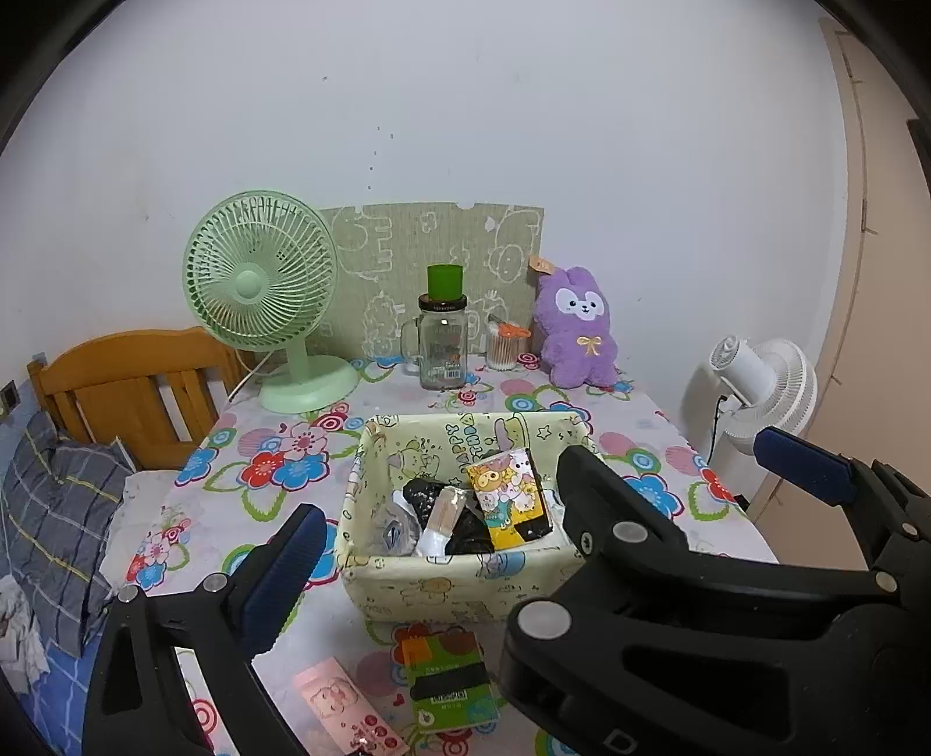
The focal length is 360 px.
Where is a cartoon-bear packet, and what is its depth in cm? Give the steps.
Pixel: (509, 495)
Opposite edges: (480, 509), (541, 489)
Span in pixels = sqrt((541 - 480)^2 + (509 - 489)^2) = 64 px
Real span ≈ 5.0 cm
Distance = focal length * real span / span in pixels = 360 * 5.0 / 64 = 28.1 cm
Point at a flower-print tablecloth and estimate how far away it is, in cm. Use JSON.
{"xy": [262, 465], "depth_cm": 39.5}
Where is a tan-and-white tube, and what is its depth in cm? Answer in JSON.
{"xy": [440, 517], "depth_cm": 26.7}
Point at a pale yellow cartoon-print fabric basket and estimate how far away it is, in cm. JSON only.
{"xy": [441, 588], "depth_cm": 20.2}
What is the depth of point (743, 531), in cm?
30.5
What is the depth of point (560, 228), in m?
0.585
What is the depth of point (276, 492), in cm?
35.8
